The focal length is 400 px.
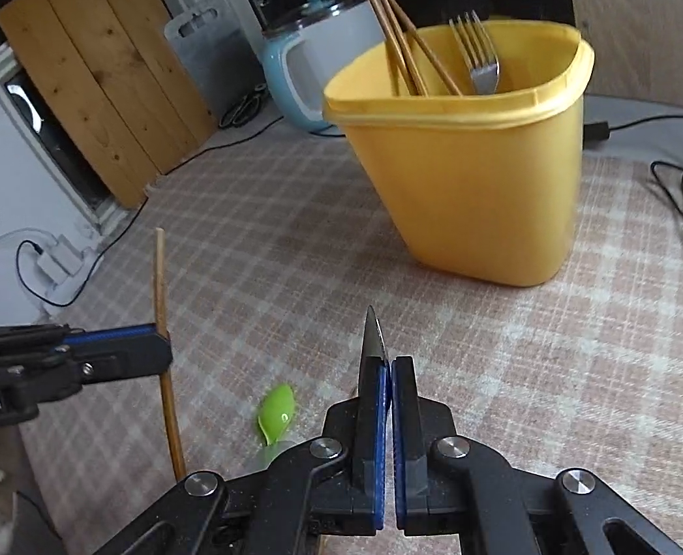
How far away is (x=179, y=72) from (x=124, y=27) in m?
0.141

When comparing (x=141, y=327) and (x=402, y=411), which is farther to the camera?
(x=141, y=327)

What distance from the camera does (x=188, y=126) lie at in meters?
0.658

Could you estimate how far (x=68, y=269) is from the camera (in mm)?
506

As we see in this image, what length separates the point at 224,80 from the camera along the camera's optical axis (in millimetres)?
687

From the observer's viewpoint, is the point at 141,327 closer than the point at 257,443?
Yes

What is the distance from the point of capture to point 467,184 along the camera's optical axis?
0.189 meters

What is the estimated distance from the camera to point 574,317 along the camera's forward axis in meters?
0.213

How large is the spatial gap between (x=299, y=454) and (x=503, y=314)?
7.61 inches

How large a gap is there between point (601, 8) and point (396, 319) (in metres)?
0.371

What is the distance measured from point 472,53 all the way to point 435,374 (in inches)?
8.20

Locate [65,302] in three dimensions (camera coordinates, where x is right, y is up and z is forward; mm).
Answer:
(-430, -41, 515)

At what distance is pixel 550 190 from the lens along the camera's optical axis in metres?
0.176

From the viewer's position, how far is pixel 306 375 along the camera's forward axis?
270 millimetres

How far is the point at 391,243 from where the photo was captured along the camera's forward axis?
318 millimetres

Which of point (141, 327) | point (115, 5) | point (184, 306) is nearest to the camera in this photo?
point (141, 327)

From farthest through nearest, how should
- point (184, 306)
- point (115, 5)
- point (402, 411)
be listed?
point (115, 5) > point (184, 306) > point (402, 411)

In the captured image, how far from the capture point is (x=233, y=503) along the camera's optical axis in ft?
0.230

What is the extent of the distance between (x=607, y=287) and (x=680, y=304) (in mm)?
53

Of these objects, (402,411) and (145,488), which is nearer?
(402,411)

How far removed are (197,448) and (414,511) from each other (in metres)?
0.247

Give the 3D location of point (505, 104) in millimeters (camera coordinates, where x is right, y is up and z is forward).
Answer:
(64, 69, 140)

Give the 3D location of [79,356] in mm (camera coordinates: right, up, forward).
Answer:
(-106, -32, 135)
